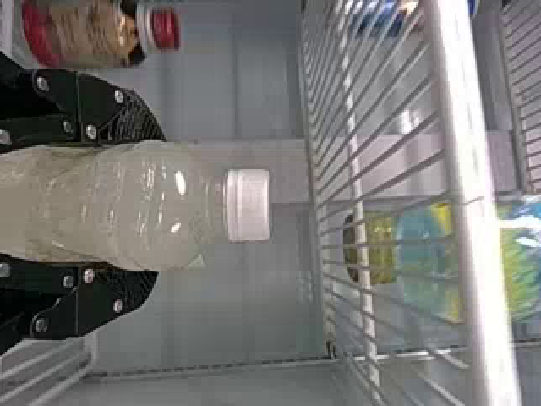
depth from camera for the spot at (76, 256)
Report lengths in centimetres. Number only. 14.1
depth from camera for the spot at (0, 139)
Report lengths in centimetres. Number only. 10.5
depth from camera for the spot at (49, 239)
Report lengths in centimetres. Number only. 13.9
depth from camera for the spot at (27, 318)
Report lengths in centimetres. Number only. 11.2
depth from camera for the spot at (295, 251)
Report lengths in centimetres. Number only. 48.0
